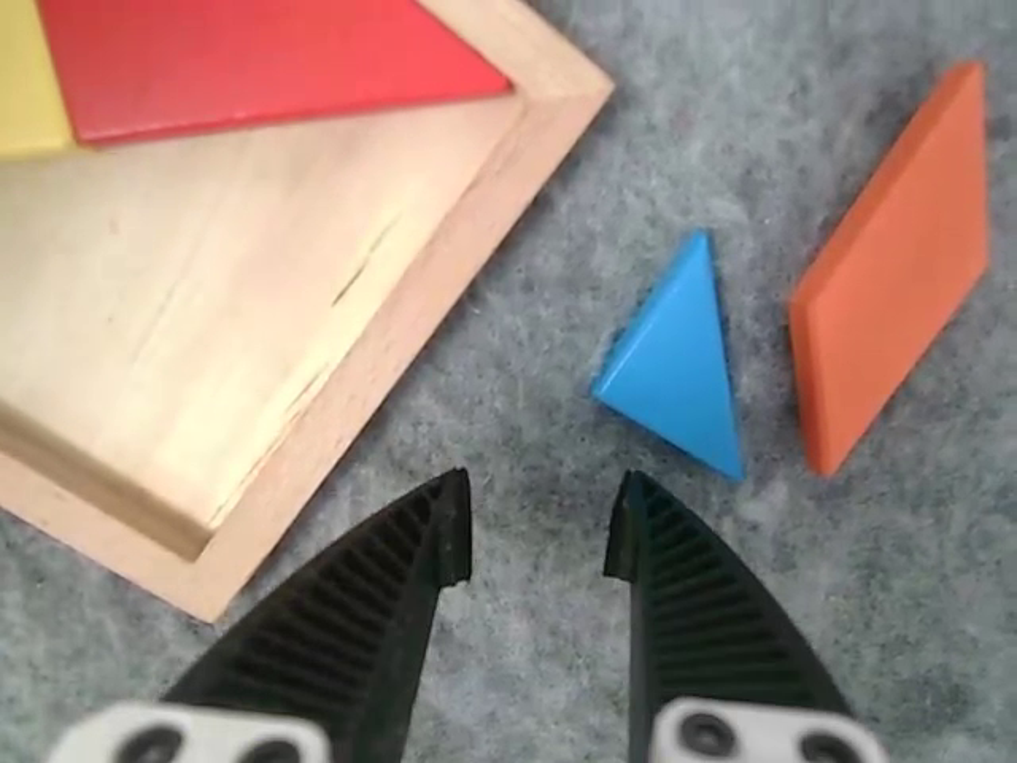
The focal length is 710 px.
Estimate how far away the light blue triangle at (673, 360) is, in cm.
12.8
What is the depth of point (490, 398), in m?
0.136
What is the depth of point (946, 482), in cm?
14.8
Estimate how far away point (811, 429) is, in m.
0.136
